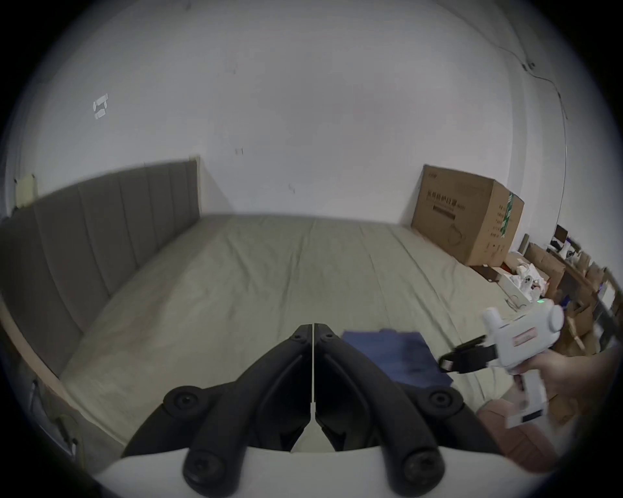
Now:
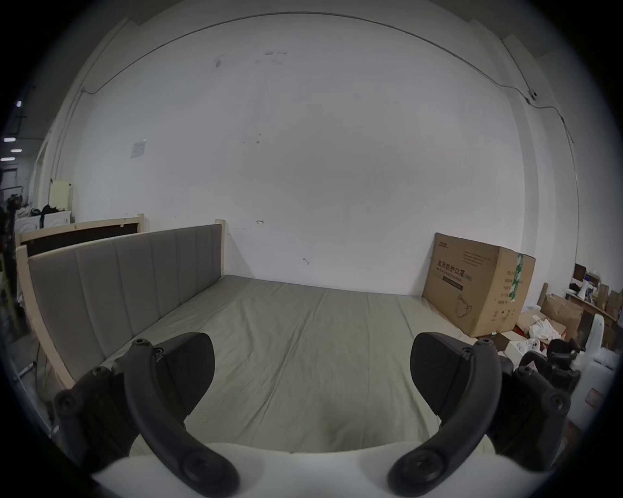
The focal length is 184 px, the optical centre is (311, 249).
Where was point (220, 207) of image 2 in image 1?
[193, 139]
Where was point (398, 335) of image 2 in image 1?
[399, 257]
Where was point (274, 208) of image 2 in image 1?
[254, 132]
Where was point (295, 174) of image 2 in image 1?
[277, 95]
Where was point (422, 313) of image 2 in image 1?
[415, 239]
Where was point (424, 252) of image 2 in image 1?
[414, 179]
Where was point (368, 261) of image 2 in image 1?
[358, 185]
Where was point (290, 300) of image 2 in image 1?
[279, 228]
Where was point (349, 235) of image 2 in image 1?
[338, 157]
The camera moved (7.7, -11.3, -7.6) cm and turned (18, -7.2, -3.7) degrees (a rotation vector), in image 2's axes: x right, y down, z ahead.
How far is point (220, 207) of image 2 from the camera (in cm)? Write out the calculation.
Match in image 1: (193, 139)
Lens distortion: too large to triangulate
Estimated depth ≈ 117.8 cm
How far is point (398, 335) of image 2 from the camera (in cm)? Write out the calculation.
Match in image 1: (399, 257)
Lens distortion: too large to triangulate
Estimated depth ≈ 78.3 cm
